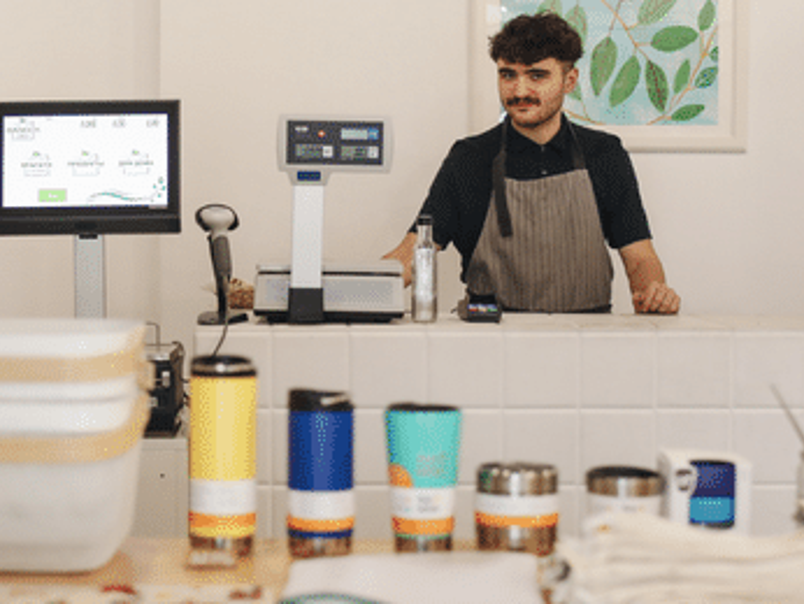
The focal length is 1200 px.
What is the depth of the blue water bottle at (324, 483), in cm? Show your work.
Endpoints: (320, 389), (320, 556)
True span ≈ 18.8 cm
Span in pixels = 556 - 389 = 167 px
Distance from the camera = focal length * true span / span in pixels = 1200 * 18.8 / 167 = 135.1 cm
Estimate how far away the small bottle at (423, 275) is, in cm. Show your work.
Endpoints: (423, 214), (423, 322)
True span ≈ 18.3 cm
Span in pixels = 322 - 214 = 108 px
Distance from the camera = focal length * true span / span in pixels = 1200 * 18.3 / 108 = 203.3 cm
